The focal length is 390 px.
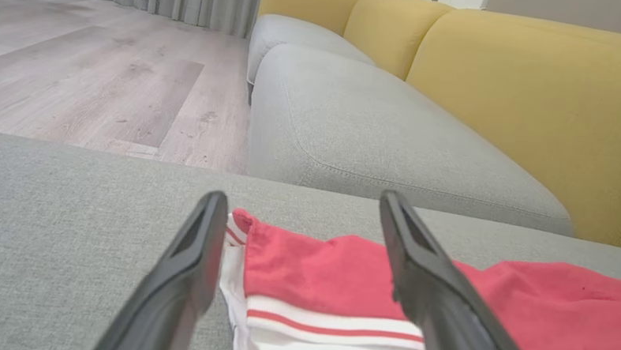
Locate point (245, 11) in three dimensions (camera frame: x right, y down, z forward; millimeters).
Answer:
(-567, -1431, 3335)

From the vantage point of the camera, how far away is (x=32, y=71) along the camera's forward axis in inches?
54.70

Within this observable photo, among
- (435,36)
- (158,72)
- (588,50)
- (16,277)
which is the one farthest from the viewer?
(158,72)

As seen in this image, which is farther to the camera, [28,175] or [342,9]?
[342,9]

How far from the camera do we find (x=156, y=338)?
0.063 meters

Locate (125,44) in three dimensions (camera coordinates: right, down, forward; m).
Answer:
(-1.032, -0.729, 2.106)

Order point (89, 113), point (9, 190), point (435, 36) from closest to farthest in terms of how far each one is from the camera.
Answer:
1. point (9, 190)
2. point (89, 113)
3. point (435, 36)

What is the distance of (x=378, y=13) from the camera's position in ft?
6.831

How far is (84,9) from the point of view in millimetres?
2600

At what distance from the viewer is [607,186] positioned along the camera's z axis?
2.320 feet

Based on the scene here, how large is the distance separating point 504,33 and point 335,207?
39.56 inches

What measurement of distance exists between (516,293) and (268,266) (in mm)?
187

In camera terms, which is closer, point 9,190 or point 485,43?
point 9,190

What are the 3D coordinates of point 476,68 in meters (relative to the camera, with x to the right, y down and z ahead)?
(0.505, -0.326, 1.182)

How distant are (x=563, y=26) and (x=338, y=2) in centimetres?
181.3

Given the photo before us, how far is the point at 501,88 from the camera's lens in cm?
104.5

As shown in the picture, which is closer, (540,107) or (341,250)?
(341,250)

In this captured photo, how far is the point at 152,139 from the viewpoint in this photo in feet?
3.916

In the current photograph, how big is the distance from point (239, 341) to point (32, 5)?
2.917m

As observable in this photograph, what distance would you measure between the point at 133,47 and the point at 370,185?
199.1cm

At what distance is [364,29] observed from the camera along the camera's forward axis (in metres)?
2.219

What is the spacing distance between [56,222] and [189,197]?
3.86 inches

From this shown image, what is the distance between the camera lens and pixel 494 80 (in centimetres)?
107.9
